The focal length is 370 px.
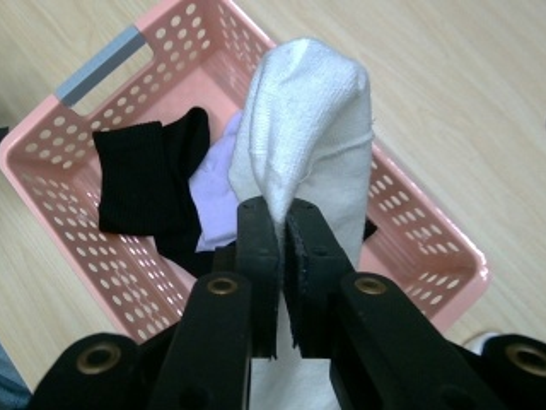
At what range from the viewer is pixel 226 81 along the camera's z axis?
13.48 inches

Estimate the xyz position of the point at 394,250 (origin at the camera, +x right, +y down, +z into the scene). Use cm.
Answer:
(10.0, 3.7, 31.6)

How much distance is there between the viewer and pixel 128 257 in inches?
12.54

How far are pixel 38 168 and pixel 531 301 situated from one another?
16.20 inches

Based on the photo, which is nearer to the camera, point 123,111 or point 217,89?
point 123,111

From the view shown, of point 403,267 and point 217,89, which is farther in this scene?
point 217,89

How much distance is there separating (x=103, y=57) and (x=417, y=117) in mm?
262

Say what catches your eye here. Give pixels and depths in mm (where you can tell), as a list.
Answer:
- pale lilac cloth [212,197]: 313 mm
- white sock [313,117]
- black garment [144,183]: 302 mm
- pink perforated basket [92,251]: 275 mm

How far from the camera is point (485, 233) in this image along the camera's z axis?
319mm

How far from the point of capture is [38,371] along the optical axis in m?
0.315

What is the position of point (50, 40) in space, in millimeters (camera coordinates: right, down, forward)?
(-228, -169, 359)

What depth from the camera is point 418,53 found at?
34.1 centimetres

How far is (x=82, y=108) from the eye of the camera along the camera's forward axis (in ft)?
1.141

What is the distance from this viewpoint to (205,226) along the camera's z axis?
309 mm

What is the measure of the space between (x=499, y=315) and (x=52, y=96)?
386 mm

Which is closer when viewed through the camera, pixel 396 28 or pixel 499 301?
pixel 499 301

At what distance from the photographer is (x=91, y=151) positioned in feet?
1.058
